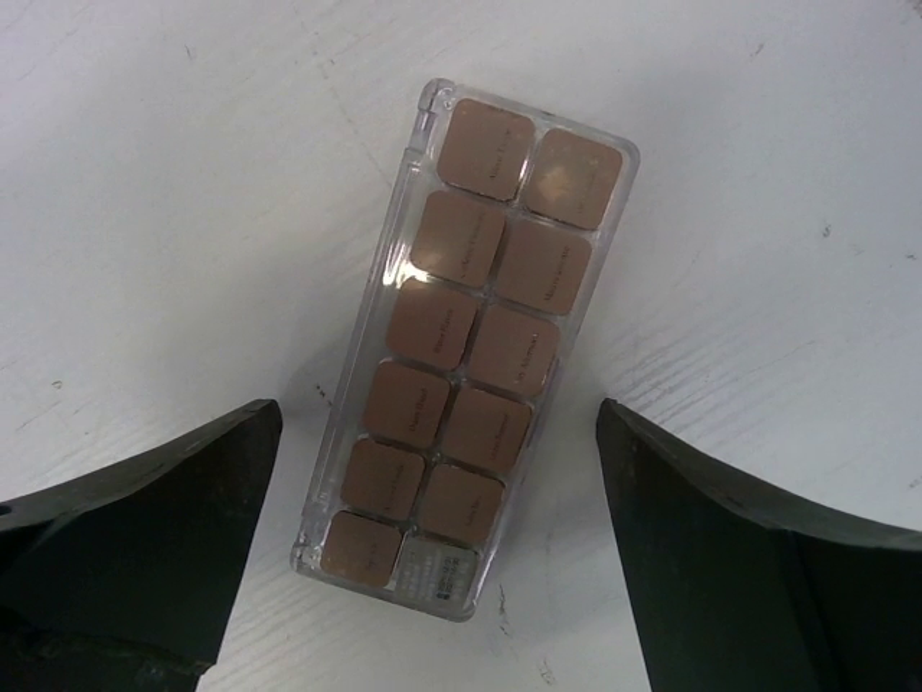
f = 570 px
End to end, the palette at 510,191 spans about 5 inches.
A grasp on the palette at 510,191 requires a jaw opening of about 2 inches.
